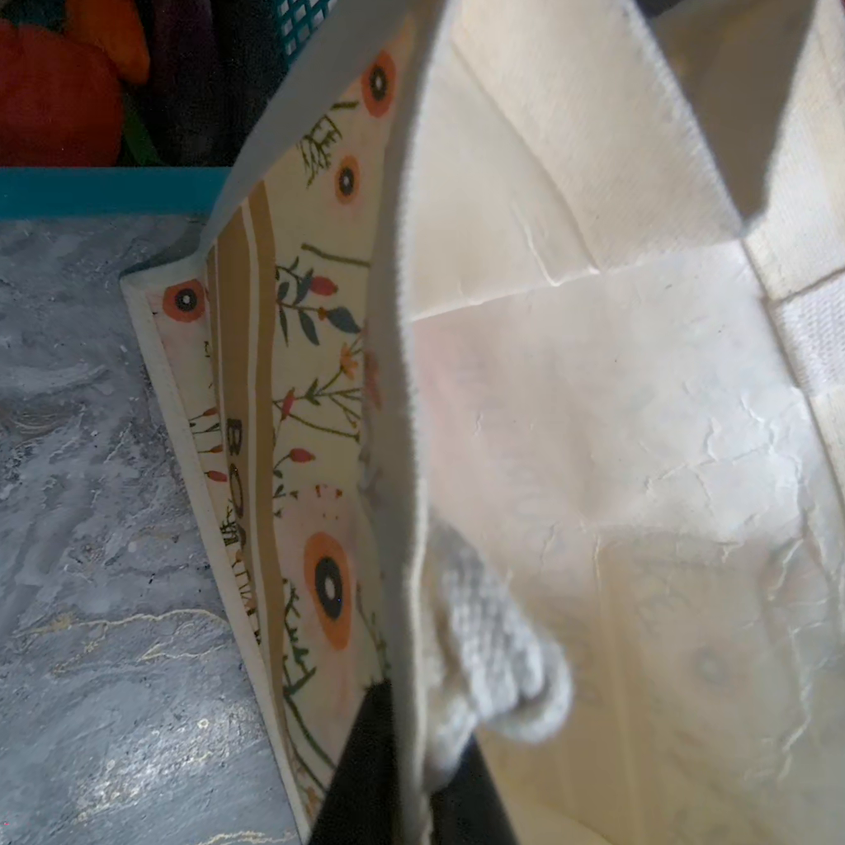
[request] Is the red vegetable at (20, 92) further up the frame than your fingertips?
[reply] Yes.
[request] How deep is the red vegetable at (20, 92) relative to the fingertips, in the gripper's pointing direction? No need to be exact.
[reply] 193 millimeters.
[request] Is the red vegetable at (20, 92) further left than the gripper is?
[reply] Yes.
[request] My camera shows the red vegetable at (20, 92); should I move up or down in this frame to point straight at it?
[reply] Up.
